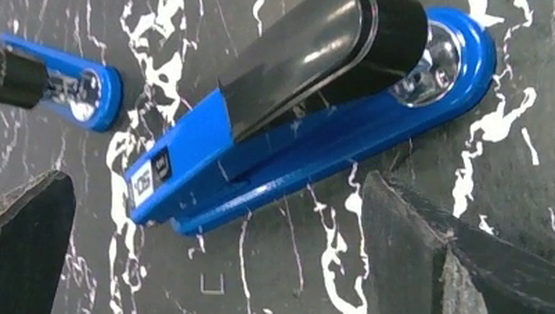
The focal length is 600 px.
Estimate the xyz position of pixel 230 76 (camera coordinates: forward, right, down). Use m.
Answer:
(0.189, -0.015, -0.026)

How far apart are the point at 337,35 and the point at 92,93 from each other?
0.19 metres

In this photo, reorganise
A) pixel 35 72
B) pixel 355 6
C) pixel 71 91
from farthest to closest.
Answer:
pixel 71 91 > pixel 35 72 > pixel 355 6

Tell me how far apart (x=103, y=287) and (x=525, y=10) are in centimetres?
23.6

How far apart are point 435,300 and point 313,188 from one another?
13.4cm

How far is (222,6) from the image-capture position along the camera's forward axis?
0.898 feet

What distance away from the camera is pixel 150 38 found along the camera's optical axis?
30.7cm

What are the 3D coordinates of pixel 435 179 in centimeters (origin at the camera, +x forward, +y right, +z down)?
(20.0, 5.1, 0.7)

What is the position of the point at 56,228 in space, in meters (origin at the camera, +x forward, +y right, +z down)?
(0.135, -0.051, 0.016)

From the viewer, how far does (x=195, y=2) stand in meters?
0.29

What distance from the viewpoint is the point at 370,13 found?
5.99 inches

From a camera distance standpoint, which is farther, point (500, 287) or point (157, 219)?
point (157, 219)

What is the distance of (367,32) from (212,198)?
0.11 m

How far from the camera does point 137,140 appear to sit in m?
0.30

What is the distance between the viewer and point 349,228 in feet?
0.72

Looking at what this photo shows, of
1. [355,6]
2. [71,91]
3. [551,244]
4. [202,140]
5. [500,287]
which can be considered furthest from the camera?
[71,91]

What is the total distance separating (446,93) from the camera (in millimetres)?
190

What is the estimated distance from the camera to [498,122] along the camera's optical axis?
18.8cm

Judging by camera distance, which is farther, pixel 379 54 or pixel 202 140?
pixel 202 140

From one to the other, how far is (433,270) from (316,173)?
126mm

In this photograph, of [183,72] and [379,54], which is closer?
[379,54]

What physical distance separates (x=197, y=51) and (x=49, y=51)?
0.340ft

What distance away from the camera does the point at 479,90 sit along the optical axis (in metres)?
0.19
